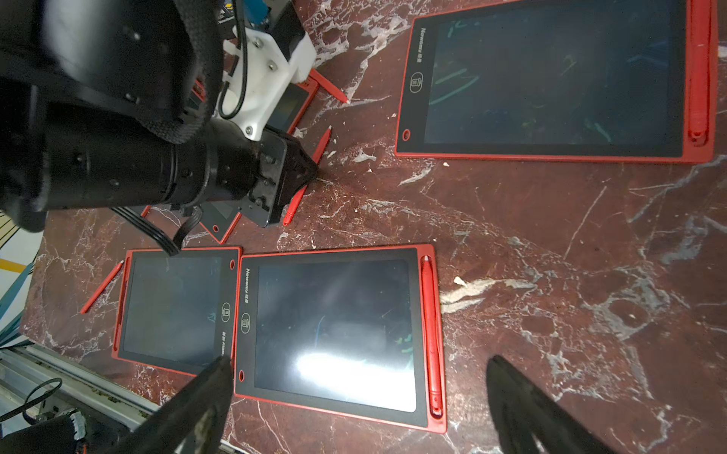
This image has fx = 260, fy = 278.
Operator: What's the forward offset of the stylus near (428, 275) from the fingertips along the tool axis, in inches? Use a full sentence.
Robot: Along where the gripper points, the separation between its tips and the stylus near (428, 275) is 4.8 inches.
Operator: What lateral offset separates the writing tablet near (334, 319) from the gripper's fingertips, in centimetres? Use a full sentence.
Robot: Lining my fingers up with the writing tablet near (334, 319) takes a sideways move of 2.4 centimetres left.
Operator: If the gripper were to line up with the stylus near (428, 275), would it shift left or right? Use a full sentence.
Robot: Aligning the TCP with the stylus near (428, 275) requires a shift to the right.
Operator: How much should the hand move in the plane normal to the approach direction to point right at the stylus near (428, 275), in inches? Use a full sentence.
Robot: To line the gripper up with the stylus near (428, 275) in its own frame, it should move 2.4 inches right and 2.1 inches down.
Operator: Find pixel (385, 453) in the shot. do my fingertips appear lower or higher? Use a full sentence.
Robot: The fingertips are higher in the shot.
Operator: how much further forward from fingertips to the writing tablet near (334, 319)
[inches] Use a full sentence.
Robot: Along where the gripper points, the separation between its tips and the writing tablet near (334, 319) is 4.9 inches.
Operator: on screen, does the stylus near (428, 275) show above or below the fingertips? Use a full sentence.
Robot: In the picture, the stylus near (428, 275) is above the fingertips.
